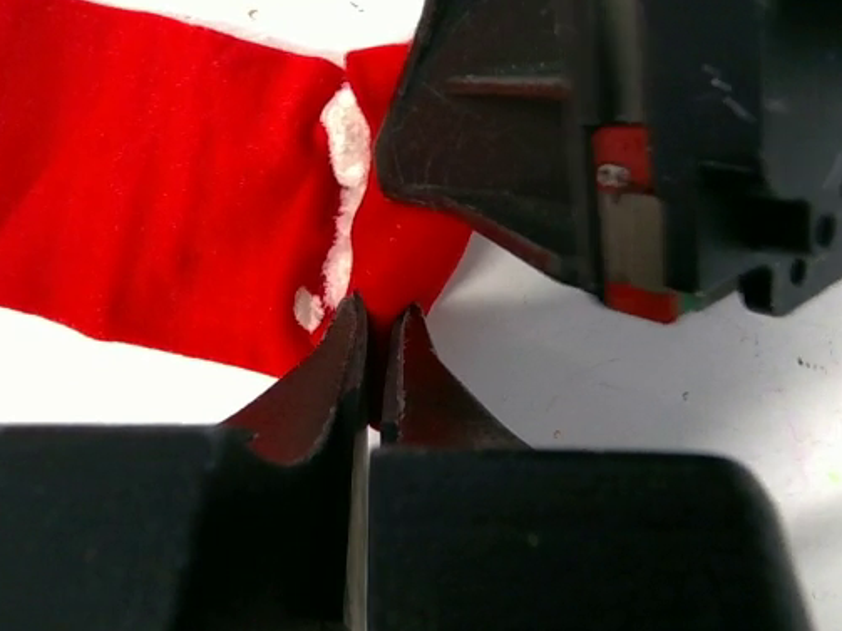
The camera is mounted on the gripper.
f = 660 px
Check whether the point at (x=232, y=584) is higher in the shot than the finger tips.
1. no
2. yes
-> 1. no
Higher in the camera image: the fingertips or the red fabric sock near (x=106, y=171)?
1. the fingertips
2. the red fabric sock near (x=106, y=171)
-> 2. the red fabric sock near (x=106, y=171)
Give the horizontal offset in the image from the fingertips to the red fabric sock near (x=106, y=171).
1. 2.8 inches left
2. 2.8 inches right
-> 1. 2.8 inches left
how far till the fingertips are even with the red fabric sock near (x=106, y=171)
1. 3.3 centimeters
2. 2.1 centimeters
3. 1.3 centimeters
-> 1. 3.3 centimeters
